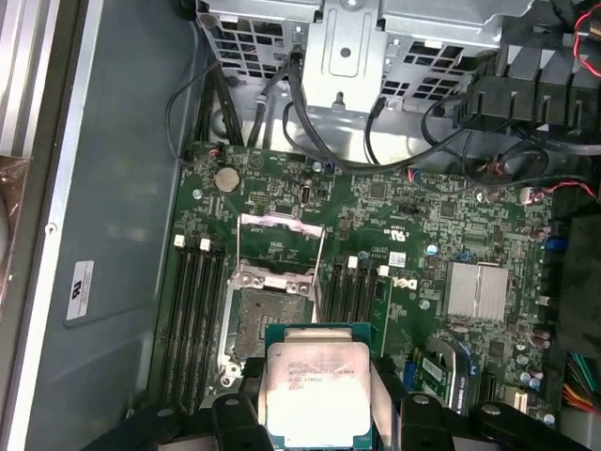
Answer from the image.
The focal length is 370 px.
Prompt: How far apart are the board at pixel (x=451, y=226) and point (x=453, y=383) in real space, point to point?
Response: It comes to 12.6 cm.

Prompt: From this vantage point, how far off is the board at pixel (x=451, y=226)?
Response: The depth is 30.1 cm.

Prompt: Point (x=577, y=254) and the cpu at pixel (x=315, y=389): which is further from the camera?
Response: Point (x=577, y=254) is more distant.

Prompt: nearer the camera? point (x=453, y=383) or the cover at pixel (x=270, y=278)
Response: Point (x=453, y=383) sits closer.

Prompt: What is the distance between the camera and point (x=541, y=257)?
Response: I'd say 29.8 cm.

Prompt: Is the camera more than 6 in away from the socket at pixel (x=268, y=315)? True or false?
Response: true

